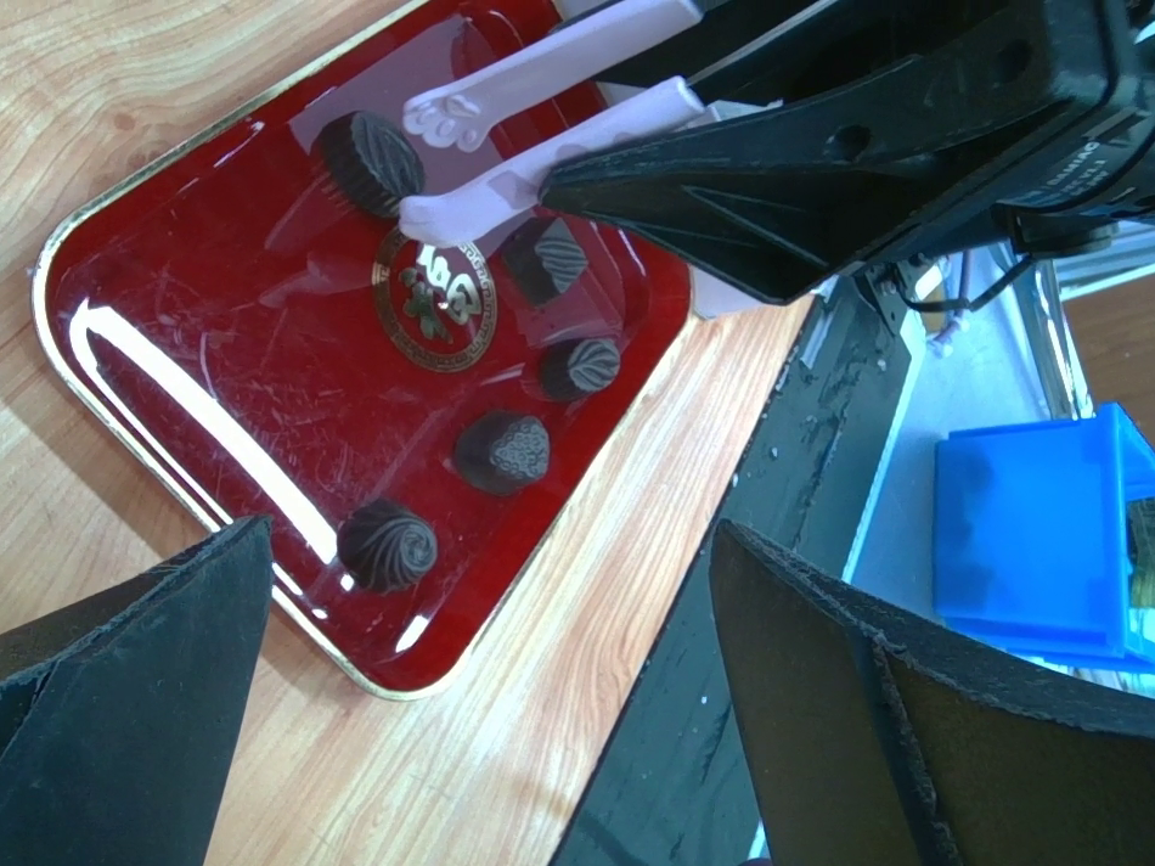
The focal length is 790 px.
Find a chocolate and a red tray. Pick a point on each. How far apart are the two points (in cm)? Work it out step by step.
Chocolate: at (389, 549), depth: about 24.0 cm
Red tray: at (237, 350), depth: about 22.9 cm
Difference in the image plane: about 7.3 cm
Depth difference = 24.0 - 22.9 = 1.1 cm
Distance = sqrt(difference in the image plane^2 + depth difference^2) = sqrt(7.3^2 + 1.1^2) = 7.4 cm
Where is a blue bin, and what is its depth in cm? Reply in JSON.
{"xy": [1037, 484], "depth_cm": 52.4}
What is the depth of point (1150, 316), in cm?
203.2
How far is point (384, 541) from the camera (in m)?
0.241
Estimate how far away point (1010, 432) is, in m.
0.548
